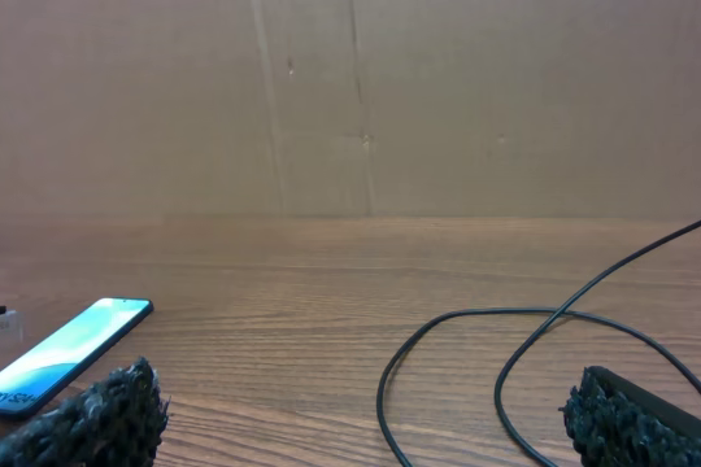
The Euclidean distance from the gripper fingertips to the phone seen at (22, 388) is 41.9 centimeters.
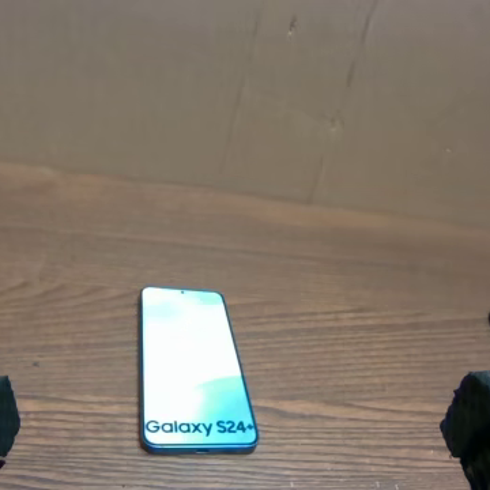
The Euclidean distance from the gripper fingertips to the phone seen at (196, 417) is 20.3 centimeters.
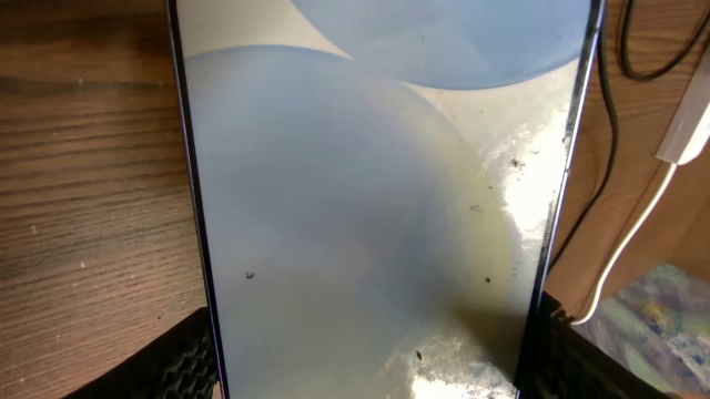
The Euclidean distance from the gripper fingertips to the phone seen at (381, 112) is 5.8 centimeters.
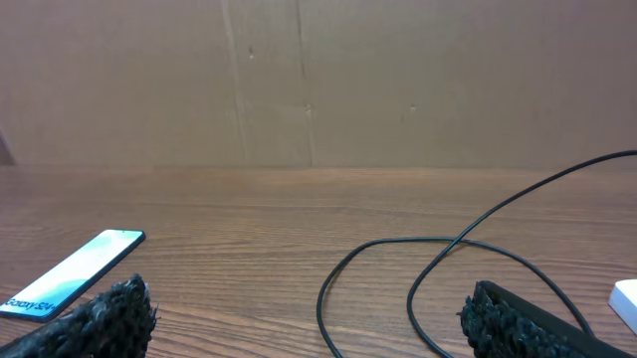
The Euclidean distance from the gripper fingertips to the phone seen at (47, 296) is 42.1 centimeters.
